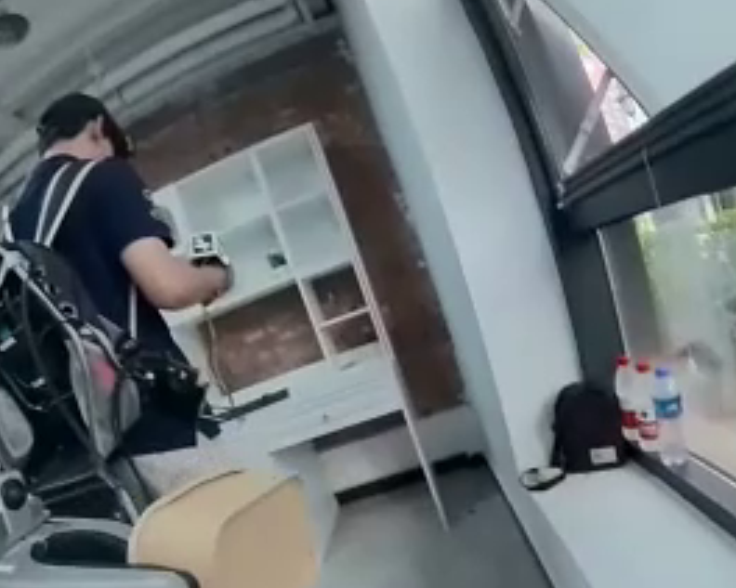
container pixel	(230, 550)
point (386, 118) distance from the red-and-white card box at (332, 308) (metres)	Red-and-white card box not visible.
